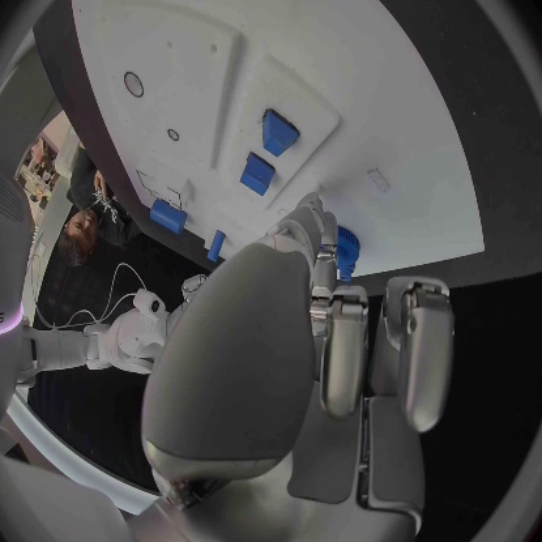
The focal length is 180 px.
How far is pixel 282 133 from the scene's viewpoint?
0.299ft

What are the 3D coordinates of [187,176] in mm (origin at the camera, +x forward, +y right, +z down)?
(188, -101, -92)

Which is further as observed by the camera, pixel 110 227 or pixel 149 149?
pixel 110 227

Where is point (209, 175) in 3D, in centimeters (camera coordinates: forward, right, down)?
(17.5, -6.7, -8.4)

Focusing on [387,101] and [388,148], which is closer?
[387,101]

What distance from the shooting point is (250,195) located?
0.556 feet

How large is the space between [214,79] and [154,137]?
0.328 feet

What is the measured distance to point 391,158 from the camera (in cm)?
9.0

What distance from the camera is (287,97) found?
8.0 centimetres

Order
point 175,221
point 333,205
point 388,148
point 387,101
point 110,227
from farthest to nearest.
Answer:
point 110,227 > point 175,221 > point 333,205 > point 388,148 > point 387,101

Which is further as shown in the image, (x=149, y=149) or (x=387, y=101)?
(x=149, y=149)

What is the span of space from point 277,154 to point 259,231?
0.483 feet

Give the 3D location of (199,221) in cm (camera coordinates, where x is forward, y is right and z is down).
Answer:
(29.1, -12.7, -7.1)

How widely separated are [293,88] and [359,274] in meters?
0.210

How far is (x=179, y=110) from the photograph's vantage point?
0.335 feet

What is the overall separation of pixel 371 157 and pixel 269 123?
69mm

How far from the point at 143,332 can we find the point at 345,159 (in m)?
0.364

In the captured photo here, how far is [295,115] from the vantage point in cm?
8.8

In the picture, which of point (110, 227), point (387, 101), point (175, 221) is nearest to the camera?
point (387, 101)

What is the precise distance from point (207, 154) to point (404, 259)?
0.718 feet

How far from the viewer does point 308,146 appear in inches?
4.05

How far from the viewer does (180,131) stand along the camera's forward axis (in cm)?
12.0

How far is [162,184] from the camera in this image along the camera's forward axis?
0.181m
